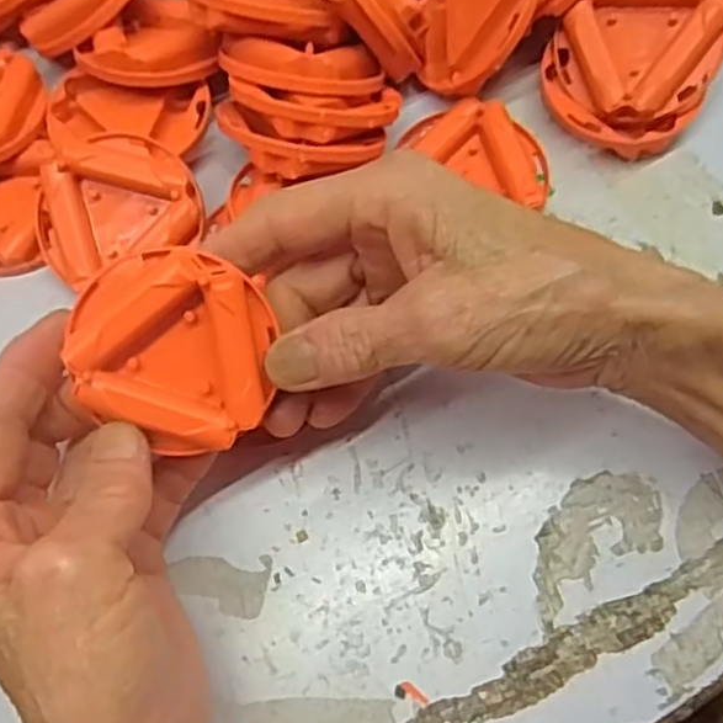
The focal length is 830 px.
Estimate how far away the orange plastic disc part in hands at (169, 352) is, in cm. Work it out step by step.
Opposite edges: (64, 336), (277, 336)
Physical span ≈ 6.4 cm
Span in pixels = 277 - 64 = 213 px
Depth = focal length · physical span / span in pixels = 830 · 6.4 / 213 = 24.9 cm
